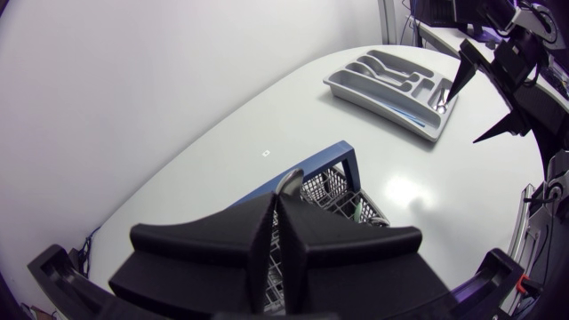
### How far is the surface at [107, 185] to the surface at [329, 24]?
approx. 1130 millimeters

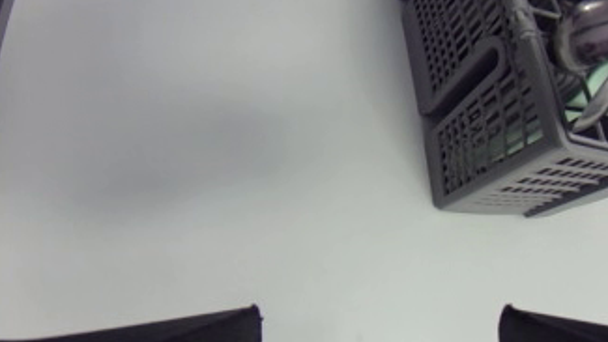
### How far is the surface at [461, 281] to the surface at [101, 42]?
approx. 274 millimeters

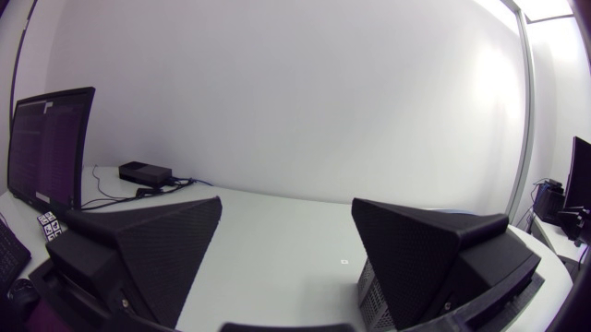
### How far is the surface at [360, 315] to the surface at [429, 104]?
approx. 818 millimeters

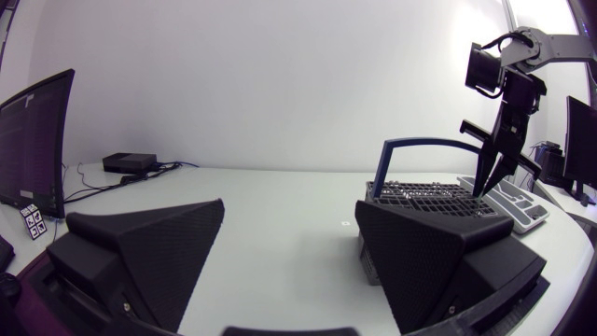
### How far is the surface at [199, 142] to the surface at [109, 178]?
approx. 407 millimeters

